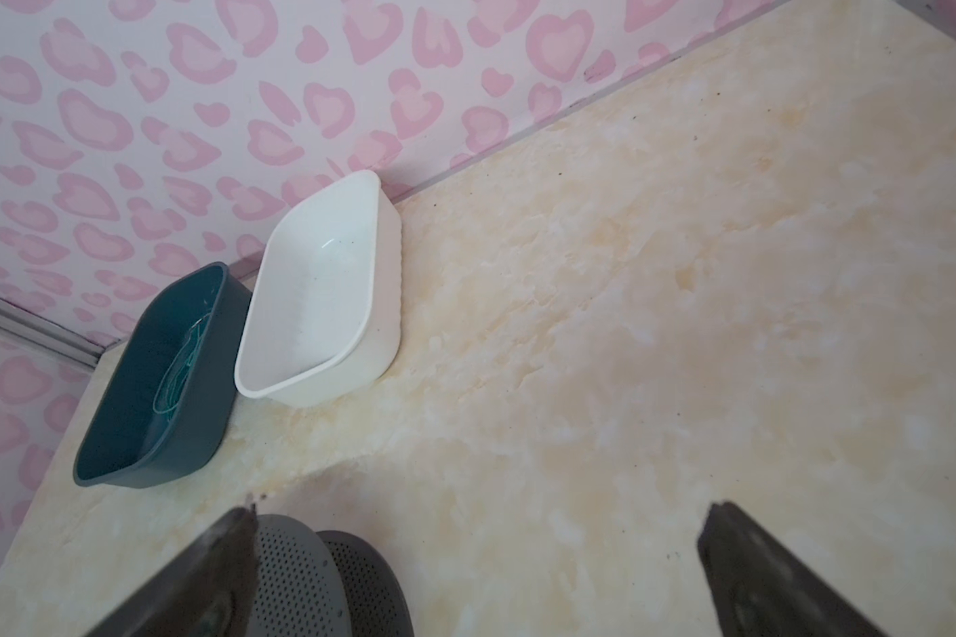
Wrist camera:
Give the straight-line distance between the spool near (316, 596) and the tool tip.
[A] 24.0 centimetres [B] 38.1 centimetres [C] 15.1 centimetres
A
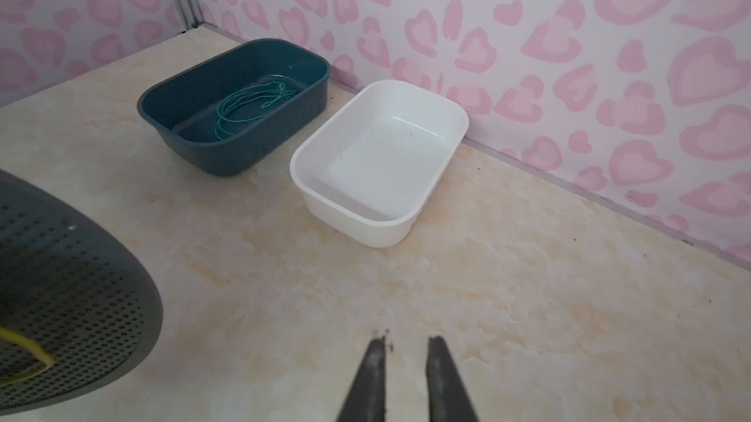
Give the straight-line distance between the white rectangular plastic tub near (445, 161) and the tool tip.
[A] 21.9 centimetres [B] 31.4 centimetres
B
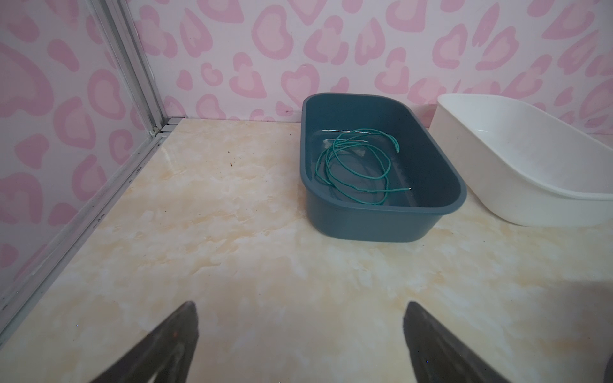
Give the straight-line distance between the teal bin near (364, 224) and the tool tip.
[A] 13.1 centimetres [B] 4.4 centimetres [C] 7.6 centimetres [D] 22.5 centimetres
A
